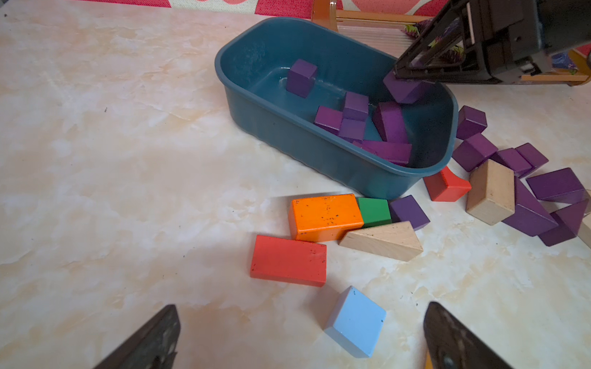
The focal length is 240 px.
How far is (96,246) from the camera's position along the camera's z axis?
0.641 ft

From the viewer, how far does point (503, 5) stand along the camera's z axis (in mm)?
151

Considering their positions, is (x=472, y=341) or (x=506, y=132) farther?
(x=506, y=132)

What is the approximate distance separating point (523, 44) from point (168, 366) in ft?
0.789

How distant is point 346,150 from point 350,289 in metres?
0.104

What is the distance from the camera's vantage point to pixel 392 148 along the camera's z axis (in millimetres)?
266

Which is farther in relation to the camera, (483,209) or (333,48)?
(333,48)

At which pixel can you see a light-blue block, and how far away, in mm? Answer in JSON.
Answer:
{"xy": [356, 320], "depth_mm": 166}

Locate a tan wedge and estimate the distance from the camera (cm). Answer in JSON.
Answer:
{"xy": [381, 241], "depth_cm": 20.0}

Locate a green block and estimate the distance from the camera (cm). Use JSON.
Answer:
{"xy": [373, 210], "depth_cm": 22.7}

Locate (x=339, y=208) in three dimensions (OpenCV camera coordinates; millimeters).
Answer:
(38, 19, 209)

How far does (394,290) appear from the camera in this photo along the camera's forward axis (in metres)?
0.208

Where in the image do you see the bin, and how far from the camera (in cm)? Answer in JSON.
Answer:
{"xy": [293, 134], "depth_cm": 22.9}

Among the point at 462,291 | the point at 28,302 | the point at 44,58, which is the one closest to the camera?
the point at 28,302

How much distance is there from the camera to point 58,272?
18.3 cm

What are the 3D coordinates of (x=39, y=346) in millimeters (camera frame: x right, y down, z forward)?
(-164, 97, 160)

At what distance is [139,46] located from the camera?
0.337 metres

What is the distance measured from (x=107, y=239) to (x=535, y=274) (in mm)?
388

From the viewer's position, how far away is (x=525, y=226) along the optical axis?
250 millimetres

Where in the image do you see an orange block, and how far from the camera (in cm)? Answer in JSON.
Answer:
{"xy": [326, 216], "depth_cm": 20.3}

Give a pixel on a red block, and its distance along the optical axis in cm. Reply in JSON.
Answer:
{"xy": [289, 259], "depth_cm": 19.5}

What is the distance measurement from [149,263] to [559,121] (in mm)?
590

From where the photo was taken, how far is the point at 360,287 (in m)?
0.205
